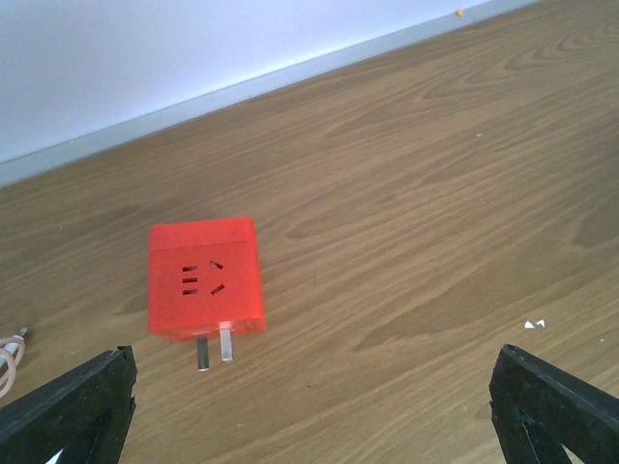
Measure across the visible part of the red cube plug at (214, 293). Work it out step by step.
Physical size ~ 5.8 cm
Endpoints: (148, 301), (261, 289)
Size in pixels = sqrt((261 - 148)**2 + (301 - 289)**2) = 114 px
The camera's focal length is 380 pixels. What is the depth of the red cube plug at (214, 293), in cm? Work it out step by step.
Depth = focal length * physical size / size in pixels = 380 * 5.8 / 114 = 19.3 cm
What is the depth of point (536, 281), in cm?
27.8
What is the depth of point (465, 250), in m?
0.283
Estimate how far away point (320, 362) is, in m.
0.247
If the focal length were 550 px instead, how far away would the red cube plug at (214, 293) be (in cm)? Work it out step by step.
Depth = focal length * physical size / size in pixels = 550 * 5.8 / 114 = 28.0 cm
